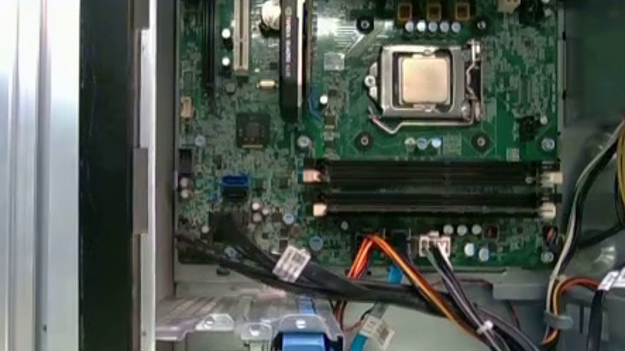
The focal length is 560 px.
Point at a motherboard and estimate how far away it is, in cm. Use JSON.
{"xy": [370, 40], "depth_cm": 35.8}
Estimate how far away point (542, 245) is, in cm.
35.9
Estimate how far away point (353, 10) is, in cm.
35.8
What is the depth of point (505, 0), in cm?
34.7
